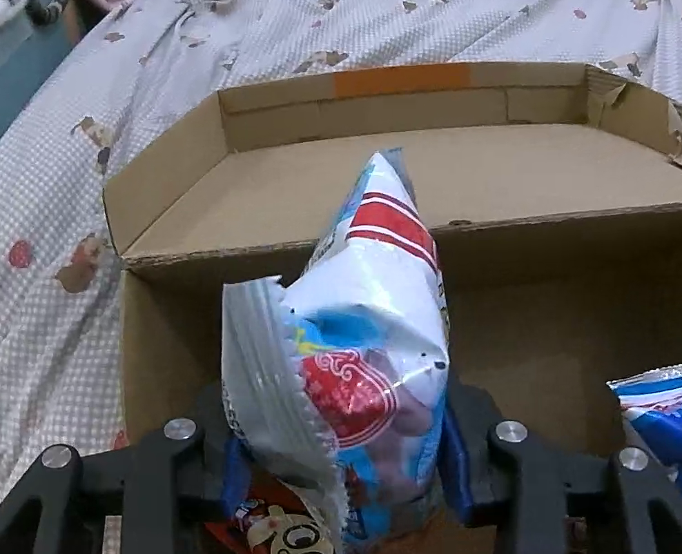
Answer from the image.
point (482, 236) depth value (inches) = 5.6
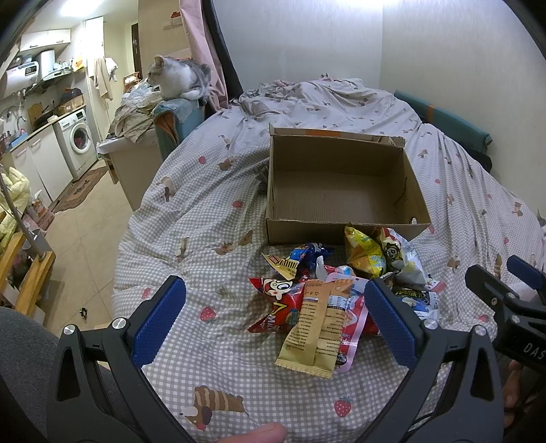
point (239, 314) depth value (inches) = 10.3
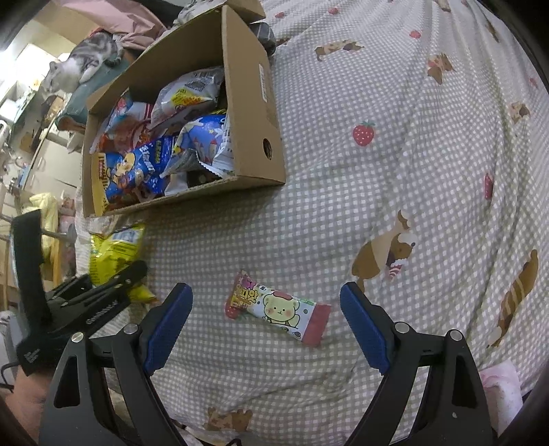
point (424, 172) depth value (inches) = 5.3
